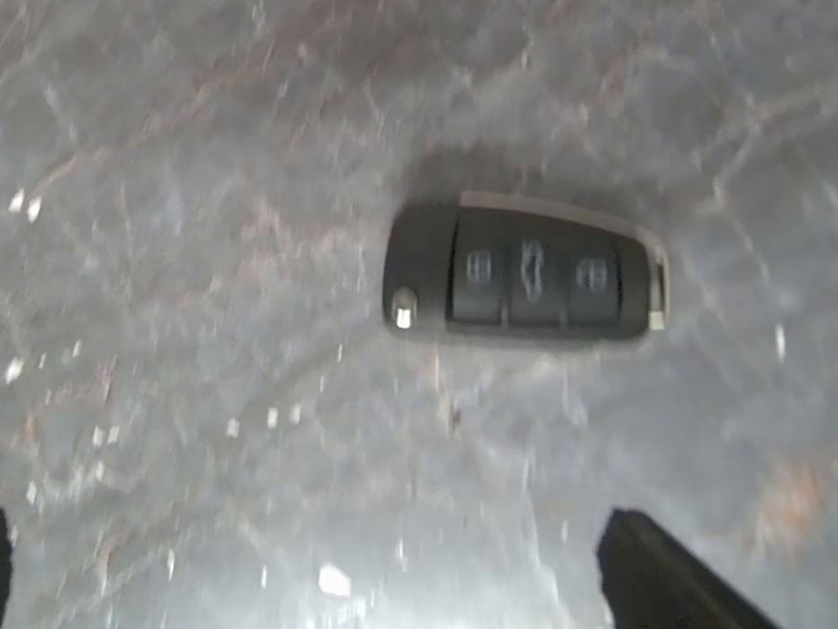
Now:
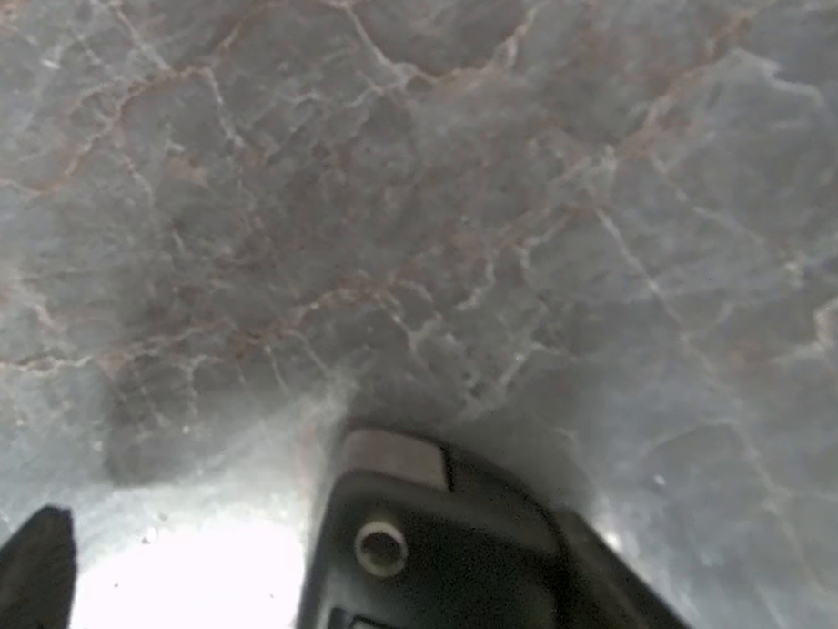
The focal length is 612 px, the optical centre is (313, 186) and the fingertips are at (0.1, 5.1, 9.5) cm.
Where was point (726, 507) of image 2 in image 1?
[681, 306]
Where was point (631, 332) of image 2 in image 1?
[609, 204]
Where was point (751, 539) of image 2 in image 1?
[700, 326]
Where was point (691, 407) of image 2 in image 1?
[650, 245]
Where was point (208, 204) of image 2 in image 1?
[368, 155]
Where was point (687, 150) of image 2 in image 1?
[625, 101]
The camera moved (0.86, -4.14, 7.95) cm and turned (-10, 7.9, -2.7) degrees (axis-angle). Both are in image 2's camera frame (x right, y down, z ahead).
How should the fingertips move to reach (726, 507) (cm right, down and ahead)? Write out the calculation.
Same point in image 1: (681, 306)
Lens distortion: small
With the camera's turn undone = (681, 306) rotated by (10, -7.9, 2.7) degrees = (565, 207)
Parallax in y = 207 − 507 = -300 px
Pixels from centre = 207 − 186 = 21 px
Depth = (focal length × move down − pixels from centre × move ahead) / parallax = (612 × (-4.14) − 21 × 7.95) / (-300) = (-2533.68 − 166.95) / (-300) = -2700.63 / (-300) = 9.0 cm
Right of the camera ≈ 6.1 cm
Down from the camera ≈ 4.4 cm
From the fingertips = (right, down, depth) − fingertips = (6.1, 4.4, 9.0) − (0.1, 5.1, 9.5) = (6.0, -0.7, -0.5) cm
Between the fingers? no
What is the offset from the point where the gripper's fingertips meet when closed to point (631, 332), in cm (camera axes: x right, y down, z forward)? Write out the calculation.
Same point in image 1: (609, 204)
Lens distortion: small
With the camera's turn undone = (609, 204) rotated by (10, -7.9, 2.7) degrees = (514, 110)
Parallax in y = 110 − 332 = -222 px
Pixels from centre = 110 − 186 = -76 px
Depth = (focal length × move down − pixels from centre × move ahead) / parallax = (612 × (-4.14) − (-76) × 7.95) / (-222) = (-2533.68 − (-604.2)) / (-222) = -1929.48 / (-222) = 8.7 cm
Right of the camera ≈ 4.5 cm
Down from the camera ≈ 1.9 cm
From the fingertips = (right, down, depth) − fingertips = (4.5, 1.9, 8.7) − (0.1, 5.1, 9.5) = (4.4, -3.2, -0.8) cm
Between the fingers? no
